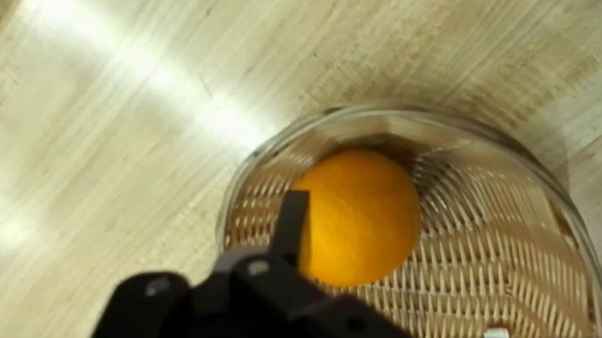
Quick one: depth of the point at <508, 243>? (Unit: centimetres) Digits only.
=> 25.3
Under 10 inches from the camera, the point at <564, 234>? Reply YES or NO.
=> YES
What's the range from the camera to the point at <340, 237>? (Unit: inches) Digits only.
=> 8.3
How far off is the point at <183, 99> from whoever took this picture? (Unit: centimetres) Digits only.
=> 27.7
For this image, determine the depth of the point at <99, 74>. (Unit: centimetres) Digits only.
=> 28.5
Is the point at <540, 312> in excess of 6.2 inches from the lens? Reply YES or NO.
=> YES
